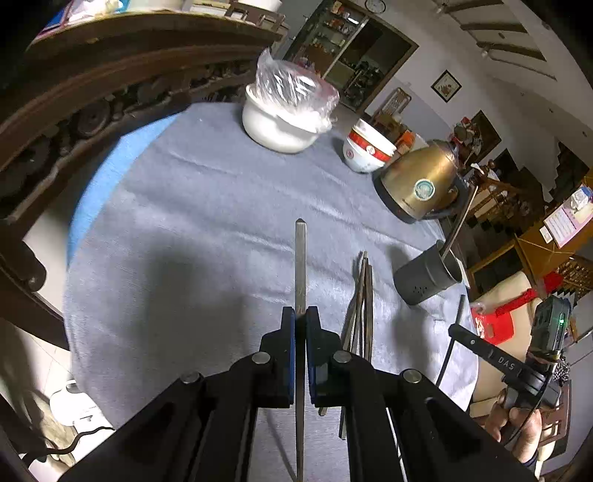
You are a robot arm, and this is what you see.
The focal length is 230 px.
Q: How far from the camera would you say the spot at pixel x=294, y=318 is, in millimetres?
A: 112mm
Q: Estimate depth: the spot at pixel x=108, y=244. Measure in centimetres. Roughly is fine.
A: 17cm
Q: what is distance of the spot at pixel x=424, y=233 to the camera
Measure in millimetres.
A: 567mm
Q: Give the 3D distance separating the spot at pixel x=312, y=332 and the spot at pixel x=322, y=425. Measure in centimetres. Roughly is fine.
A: 17cm
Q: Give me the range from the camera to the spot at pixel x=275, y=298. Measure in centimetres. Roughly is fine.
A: 24cm
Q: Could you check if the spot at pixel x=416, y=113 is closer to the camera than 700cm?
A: Yes
